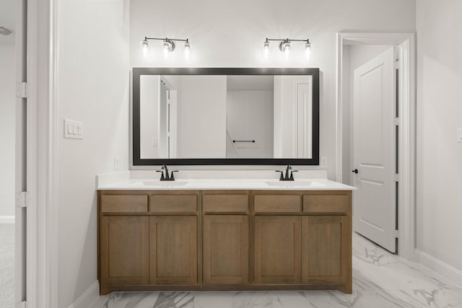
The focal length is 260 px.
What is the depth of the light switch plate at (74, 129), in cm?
170.6
